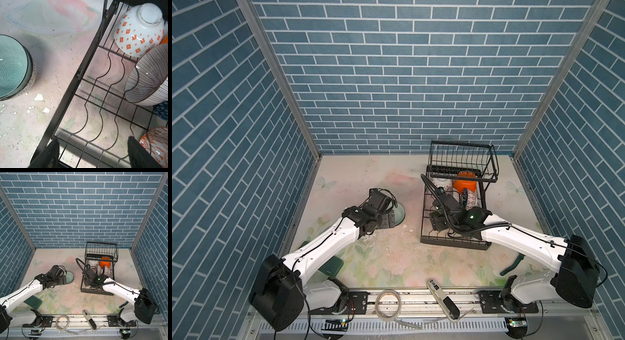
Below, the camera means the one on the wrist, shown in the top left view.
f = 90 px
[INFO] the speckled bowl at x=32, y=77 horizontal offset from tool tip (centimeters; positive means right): -11.7
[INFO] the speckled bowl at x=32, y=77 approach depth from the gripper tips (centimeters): 11.8
